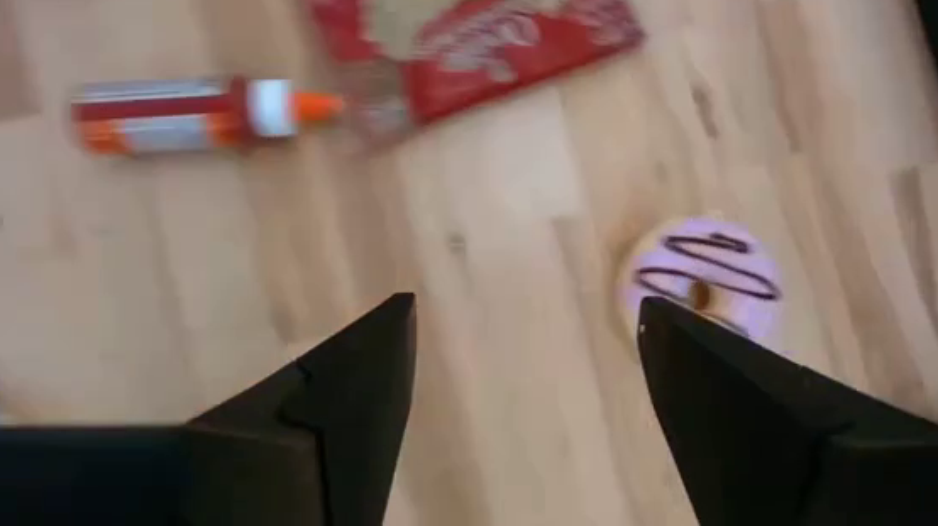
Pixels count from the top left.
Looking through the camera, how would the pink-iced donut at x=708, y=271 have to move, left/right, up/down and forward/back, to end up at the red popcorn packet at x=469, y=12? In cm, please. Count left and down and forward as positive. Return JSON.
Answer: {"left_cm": 12.5, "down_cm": -13.5, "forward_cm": -0.3}
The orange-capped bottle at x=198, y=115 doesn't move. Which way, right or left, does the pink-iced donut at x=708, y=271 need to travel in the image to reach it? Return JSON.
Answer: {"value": "left"}
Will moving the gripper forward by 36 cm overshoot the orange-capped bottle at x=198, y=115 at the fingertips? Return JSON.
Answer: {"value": true}
